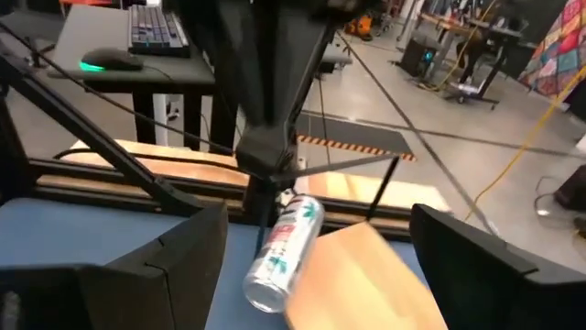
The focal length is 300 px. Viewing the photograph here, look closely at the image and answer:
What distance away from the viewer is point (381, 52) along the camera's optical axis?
4.944 meters

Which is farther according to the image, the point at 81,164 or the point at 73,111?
the point at 81,164

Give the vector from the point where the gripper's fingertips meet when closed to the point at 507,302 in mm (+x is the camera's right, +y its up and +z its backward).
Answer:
(36, -11, 45)

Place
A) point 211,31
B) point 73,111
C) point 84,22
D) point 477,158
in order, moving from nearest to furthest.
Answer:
point 211,31, point 73,111, point 84,22, point 477,158

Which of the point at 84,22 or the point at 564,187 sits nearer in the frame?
the point at 84,22

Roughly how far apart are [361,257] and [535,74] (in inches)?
197.29

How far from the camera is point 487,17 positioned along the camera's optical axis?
3.619 meters

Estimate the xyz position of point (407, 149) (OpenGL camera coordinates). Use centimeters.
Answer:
(96.1, 14.6, -259.2)

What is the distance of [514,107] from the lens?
166.35 inches

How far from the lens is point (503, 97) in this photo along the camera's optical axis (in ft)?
14.456

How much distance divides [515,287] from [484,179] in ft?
9.413

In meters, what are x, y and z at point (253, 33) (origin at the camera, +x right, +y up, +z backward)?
(-0.023, 0.069, -0.153)

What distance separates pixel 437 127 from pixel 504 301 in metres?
3.369

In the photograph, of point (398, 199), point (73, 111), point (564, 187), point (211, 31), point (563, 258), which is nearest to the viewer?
point (211, 31)

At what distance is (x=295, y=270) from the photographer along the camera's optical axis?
13.11 inches

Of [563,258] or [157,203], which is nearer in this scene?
[157,203]

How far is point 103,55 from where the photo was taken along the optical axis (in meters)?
0.653

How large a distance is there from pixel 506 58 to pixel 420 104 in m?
1.401

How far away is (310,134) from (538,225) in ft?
5.868

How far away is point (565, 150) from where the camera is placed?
127.17 inches

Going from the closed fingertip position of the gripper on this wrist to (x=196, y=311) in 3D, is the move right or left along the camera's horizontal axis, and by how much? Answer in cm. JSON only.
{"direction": "left", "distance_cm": 3.8}

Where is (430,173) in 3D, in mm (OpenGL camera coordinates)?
(1058, -56, -2359)

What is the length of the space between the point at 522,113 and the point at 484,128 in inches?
50.24

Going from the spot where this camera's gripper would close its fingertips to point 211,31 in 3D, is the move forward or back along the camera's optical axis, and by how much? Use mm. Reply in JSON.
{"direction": "forward", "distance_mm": 45}

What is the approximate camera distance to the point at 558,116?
4.032 m

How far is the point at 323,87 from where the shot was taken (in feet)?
10.823

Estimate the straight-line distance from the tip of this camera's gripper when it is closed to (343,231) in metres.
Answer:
0.362
